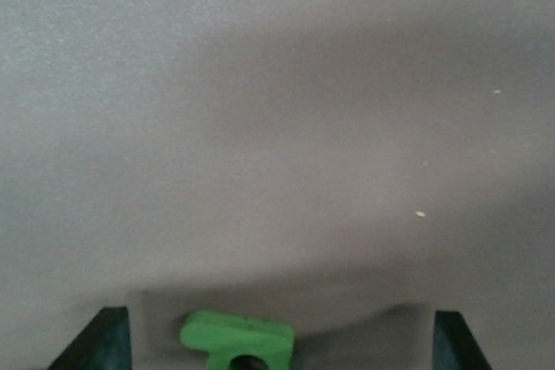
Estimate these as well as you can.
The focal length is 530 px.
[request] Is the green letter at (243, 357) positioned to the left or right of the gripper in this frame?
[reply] left
